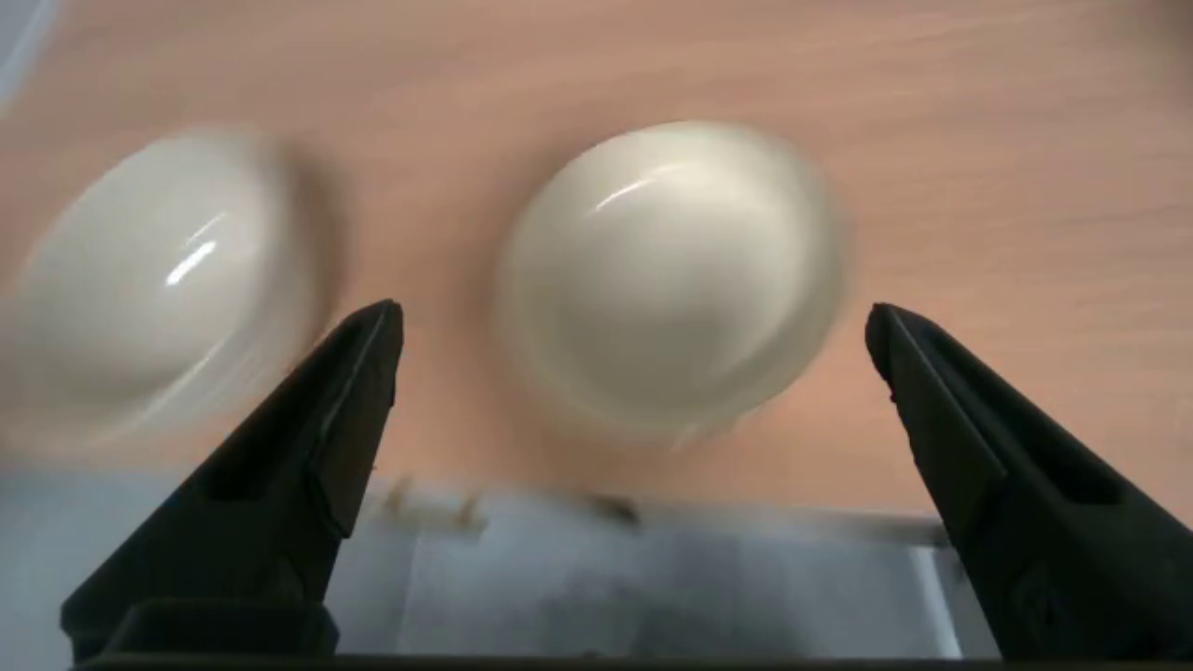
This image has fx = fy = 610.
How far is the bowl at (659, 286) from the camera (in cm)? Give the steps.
Real size ≈ 14.2 cm
Edge pixels: (523, 372), (823, 184)
Size in the image = sqrt((823 - 523)^2 + (372 - 184)^2) = 354 px
Distance from the camera = focal length * real size / size in the image = 610 * 14.2 / 354 = 24.5 cm
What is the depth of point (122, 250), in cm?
32.0
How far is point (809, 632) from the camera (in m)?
0.891
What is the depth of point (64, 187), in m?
0.413
